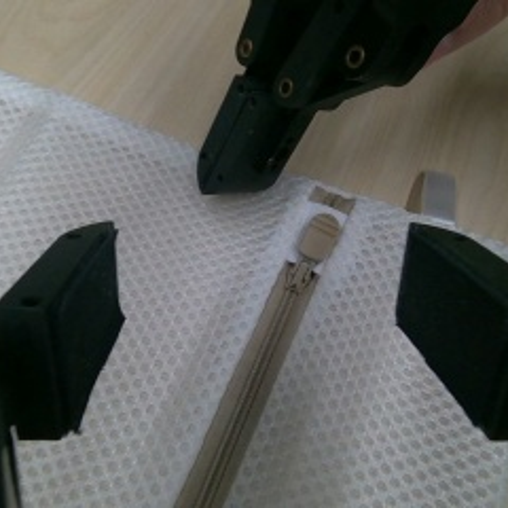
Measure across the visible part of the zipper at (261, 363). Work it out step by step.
Physical span ≈ 1.2 cm
Edge pixels: (242, 355), (277, 370)
Apparent span = √((277 - 242)² + (370 - 355)²) = 38 px
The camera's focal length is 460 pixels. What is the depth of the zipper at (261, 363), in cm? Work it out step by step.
Distance = focal length × physical span / apparent span = 460 × 1.2 / 38 = 14.5 cm
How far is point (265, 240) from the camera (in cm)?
16.4
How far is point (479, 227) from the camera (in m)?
0.17
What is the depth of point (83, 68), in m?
0.19
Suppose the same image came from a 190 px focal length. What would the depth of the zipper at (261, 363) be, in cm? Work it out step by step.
Distance = focal length × physical span / apparent span = 190 × 1.2 / 38 = 6.0 cm
